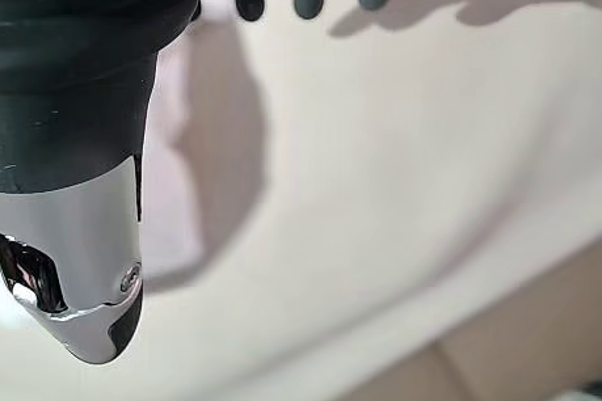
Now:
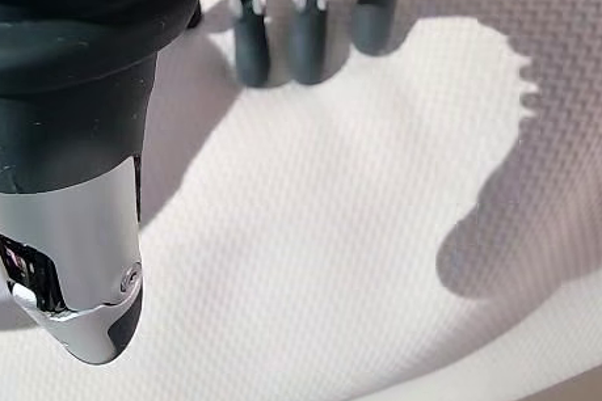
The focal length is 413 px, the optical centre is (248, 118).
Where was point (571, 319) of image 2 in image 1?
[554, 252]
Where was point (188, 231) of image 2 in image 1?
[275, 235]
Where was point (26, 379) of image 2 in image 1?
[164, 363]
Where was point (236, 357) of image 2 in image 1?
[322, 319]
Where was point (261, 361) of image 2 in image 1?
[340, 318]
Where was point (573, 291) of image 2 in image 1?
[554, 233]
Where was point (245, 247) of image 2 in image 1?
[320, 240]
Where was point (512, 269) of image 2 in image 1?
[511, 225]
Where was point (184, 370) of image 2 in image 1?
[284, 335]
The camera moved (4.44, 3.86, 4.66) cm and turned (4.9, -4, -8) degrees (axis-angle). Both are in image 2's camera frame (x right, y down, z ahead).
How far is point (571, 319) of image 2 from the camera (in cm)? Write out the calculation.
Same point in image 1: (554, 252)
Lens distortion: small
With the camera's turn undone = (554, 252) rotated by (-4.9, 4, 8) degrees = (587, 349)
Parallax in y = 349 - 319 = 30 px
Pixels from centre = 349 - 118 = 231 px
Depth = (focal length * move down - pixels from centre * move ahead) / parallax = (413 * 3.86 - 231 * 4.66) / 30 = (1594.18 - 1076.46) / 30 = 517.72 / 30 = 17.3 cm
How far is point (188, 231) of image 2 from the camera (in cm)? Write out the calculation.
Same point in image 1: (275, 235)
Lens distortion: small
With the camera's turn undone = (275, 235) rotated by (-4.9, 4, 8) degrees = (286, 280)
Parallax in x = 286 - 188 = 98 px
Pixels from centre = 286 - 248 = 38 px
Depth = (focal length * move right - pixels from centre * move ahead) / parallax = (413 * 4.44 - 38 * 4.66) / 98 = (1833.72 - 177.08) / 98 = 1656.64 / 98 = 16.9 cm
